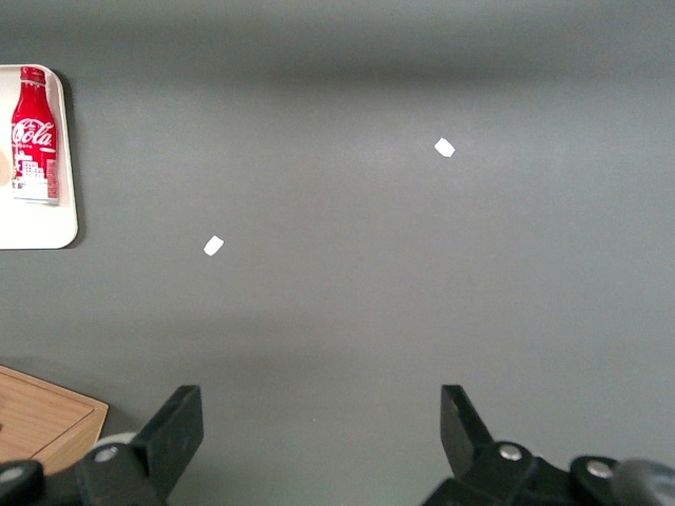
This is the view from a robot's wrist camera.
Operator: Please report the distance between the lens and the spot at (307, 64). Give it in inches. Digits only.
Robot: 22.2
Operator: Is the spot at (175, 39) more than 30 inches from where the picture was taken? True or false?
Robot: False
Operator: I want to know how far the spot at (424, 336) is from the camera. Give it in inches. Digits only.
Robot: 24.5
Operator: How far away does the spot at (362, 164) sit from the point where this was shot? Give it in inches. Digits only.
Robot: 22.9
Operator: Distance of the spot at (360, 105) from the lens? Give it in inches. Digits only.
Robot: 22.5
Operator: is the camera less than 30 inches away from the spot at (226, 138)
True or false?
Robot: True
